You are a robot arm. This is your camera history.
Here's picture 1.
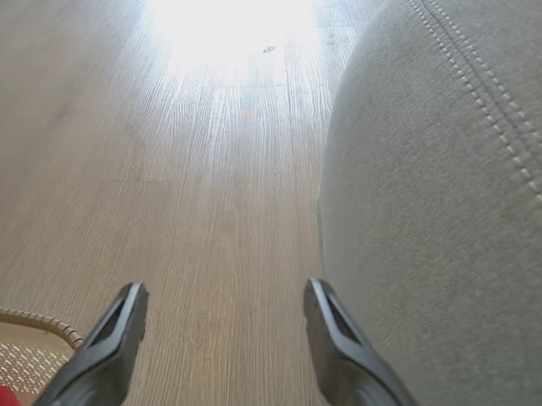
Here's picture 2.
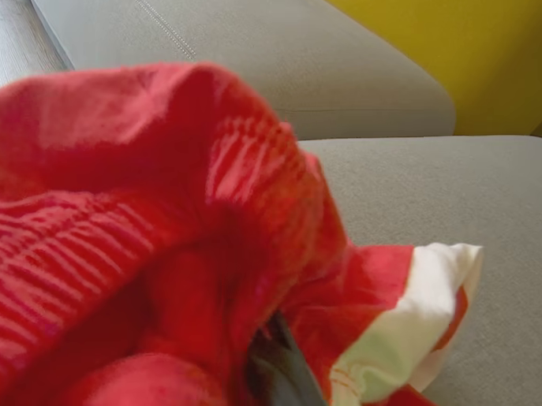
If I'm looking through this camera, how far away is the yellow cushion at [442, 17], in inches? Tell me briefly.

Looks like 30.8 inches.

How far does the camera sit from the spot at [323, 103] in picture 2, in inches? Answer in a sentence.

It's roughly 20.8 inches from the lens.

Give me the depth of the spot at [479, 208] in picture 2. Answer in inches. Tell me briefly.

14.7 inches from the camera.

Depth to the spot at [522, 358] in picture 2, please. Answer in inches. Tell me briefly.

Looks like 9.6 inches.

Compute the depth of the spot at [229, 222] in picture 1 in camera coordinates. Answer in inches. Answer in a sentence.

I'd say 22.4 inches.

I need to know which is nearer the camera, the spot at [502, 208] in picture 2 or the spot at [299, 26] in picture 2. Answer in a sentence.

The spot at [502, 208] in picture 2 sits closer.

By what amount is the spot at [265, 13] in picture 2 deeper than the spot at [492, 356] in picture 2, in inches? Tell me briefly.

16.7 inches.

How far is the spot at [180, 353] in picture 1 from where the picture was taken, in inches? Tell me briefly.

16.8 inches or so.

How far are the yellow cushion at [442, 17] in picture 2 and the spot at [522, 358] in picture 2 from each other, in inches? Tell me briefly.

Approximately 28.0 inches.

